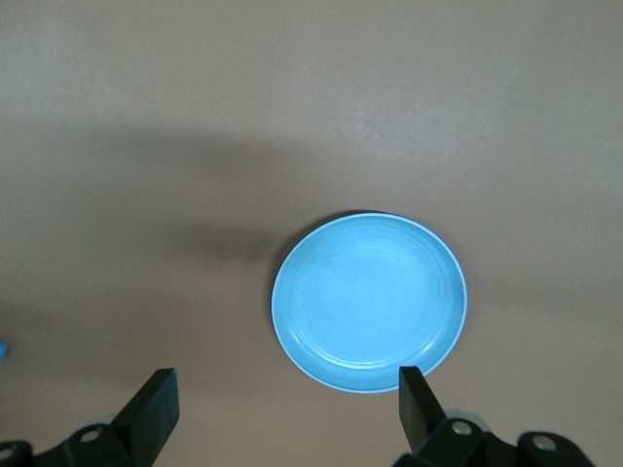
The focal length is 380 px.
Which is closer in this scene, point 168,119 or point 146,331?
point 168,119

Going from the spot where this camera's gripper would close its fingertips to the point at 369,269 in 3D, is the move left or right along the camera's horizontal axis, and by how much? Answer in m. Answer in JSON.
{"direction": "right", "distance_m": 0.068}

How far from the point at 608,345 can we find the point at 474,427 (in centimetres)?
42.2

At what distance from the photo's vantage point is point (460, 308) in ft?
1.240

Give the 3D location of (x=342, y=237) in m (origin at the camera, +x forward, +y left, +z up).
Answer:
(0.379, -0.029, -0.003)

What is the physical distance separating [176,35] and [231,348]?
32.0 centimetres

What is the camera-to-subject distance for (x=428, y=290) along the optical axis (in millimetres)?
394

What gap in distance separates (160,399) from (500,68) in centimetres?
37.6

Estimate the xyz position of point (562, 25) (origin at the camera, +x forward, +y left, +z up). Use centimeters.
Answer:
(33.5, -22.3, 18.8)

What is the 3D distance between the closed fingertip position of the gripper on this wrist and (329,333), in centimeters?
24.8

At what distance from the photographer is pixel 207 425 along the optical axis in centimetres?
44.3

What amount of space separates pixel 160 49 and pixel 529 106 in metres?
0.347

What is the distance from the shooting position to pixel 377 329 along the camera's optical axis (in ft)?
1.328

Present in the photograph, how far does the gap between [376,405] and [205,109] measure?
369 mm

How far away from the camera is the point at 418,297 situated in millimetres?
396

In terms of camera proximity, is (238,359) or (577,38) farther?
(238,359)

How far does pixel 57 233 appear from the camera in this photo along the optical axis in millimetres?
387

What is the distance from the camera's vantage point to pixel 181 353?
420mm

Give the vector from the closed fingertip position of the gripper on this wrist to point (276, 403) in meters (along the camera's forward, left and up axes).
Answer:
(0.271, 0.032, -0.135)

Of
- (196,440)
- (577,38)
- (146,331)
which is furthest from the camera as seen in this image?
(196,440)

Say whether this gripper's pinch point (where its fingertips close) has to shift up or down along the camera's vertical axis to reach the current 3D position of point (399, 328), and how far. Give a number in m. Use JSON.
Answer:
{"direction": "down", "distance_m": 0.041}

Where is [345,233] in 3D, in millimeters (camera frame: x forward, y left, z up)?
(377, -31, 2)

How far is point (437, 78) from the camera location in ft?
1.138

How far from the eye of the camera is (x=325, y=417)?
43.9cm

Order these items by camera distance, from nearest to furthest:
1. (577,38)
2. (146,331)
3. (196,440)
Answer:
(577,38)
(146,331)
(196,440)

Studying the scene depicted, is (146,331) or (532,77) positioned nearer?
(532,77)
